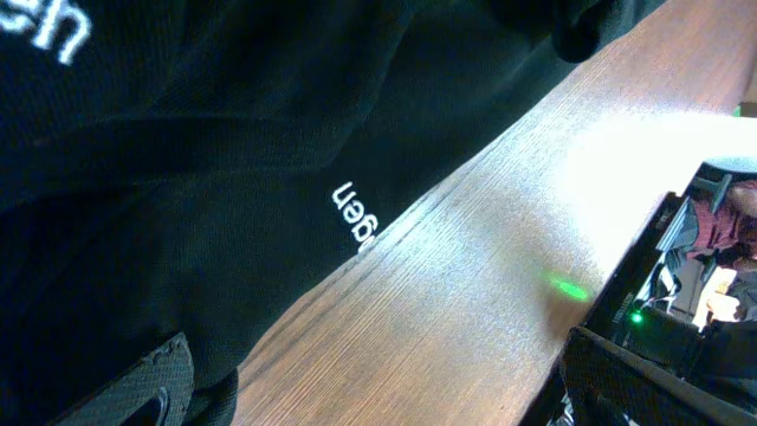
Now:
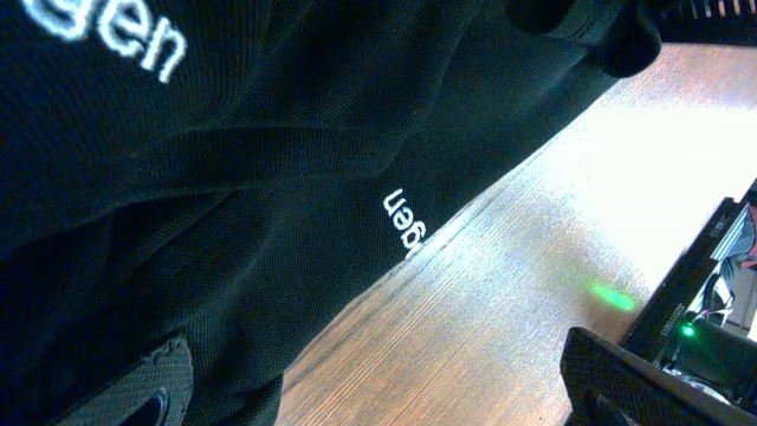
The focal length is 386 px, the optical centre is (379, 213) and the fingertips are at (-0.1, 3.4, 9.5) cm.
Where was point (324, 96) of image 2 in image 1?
[261, 86]
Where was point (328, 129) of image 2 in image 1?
[266, 120]
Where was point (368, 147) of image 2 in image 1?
[310, 139]
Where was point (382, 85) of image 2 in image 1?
[325, 76]
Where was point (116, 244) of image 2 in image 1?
[36, 239]
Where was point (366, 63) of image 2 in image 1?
[307, 53]
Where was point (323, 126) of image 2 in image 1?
[261, 117]
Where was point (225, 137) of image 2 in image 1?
[157, 128]
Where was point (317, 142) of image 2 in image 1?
[256, 134]
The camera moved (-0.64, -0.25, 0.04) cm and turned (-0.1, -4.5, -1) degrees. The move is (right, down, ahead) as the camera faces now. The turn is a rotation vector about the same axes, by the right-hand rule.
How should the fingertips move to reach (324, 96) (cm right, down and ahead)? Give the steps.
Same point in image 1: (261, 86)
Lens distortion: small
With the camera's turn undone = (261, 86) rotated by (0.1, 4.5, 1) degrees = (296, 86)
Parallax in x = 296 − 324 = -28 px
Pixels from centre = 296 − 379 = -83 px
Depth = (focal length × move right − pixels from centre × move ahead) / parallax = (386 × (-0.64) − (-83) × 0.04) / (-28) = (-247.04 − (-3.32)) / (-28) = -243.72 / (-28) = 8.7 cm
Right of the camera = (x − centre x) × depth / focal length = (324 − 379) × 8.7 / 386 = -1.2 cm
Down from the camera = (y − centre y) × depth / focal length = (96 − 213) × 8.7 / 386 = -2.6 cm
Offset = (right, down, depth) − fingertips = (-1.2, -2.6, 8.7) − (-0.1, 3.4, 9.5) = (-1.1, -6.0, -0.8) cm
Is that point where the fingertips would close? no
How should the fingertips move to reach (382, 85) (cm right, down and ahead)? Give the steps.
Same point in image 1: (325, 76)
Lens distortion: small
With the camera's turn undone = (325, 76) rotated by (0.1, 4.5, 1) degrees = (358, 76)
Parallax in x = 358 − 382 = -24 px
Pixels from centre = 358 − 379 = -21 px
Depth = (focal length × move right − pixels from centre × move ahead) / parallax = (386 × (-0.64) − (-21) × 0.04) / (-24) = (-247.04 − (-0.84)) / (-24) = -246.2 / (-24) = 10.3 cm
Right of the camera = (x − centre x) × depth / focal length = (382 − 379) × 10.3 / 386 = 0.1 cm
Down from the camera = (y − centre y) × depth / focal length = (85 − 213) × 10.3 / 386 = -3.4 cm
Offset = (right, down, depth) − fingertips = (0.1, -3.4, 10.3) − (-0.1, 3.4, 9.5) = (0.2, -6.8, 0.8) cm
Is that point where the fingertips would close? no
